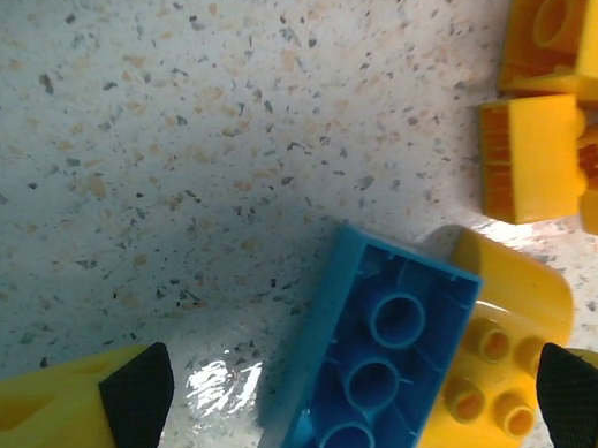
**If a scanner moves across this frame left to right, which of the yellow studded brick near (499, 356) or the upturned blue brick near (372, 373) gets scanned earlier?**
The upturned blue brick

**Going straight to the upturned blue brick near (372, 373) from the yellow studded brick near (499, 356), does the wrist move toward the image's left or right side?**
Left

